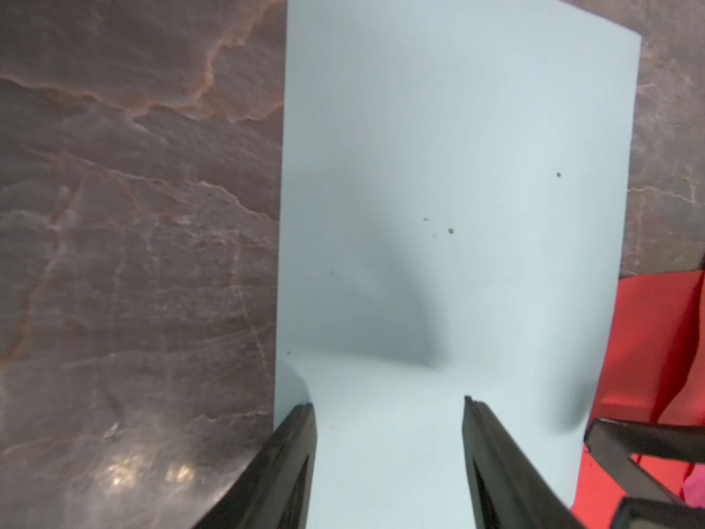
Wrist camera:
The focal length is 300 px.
> Estimate how far from the lens the surface at (x=336, y=144) is.
9.1 centimeters
> Nearer to camera: the surface at (x=109, y=147), or the surface at (x=615, y=76)?
the surface at (x=109, y=147)
> Please give distance of the sheet located at (x=450, y=183) from the surface at (x=261, y=136).
6.4 centimeters
> Is the sheet located at (x=450, y=183) or is the surface at (x=693, y=173) the farther one from the camera?
the surface at (x=693, y=173)
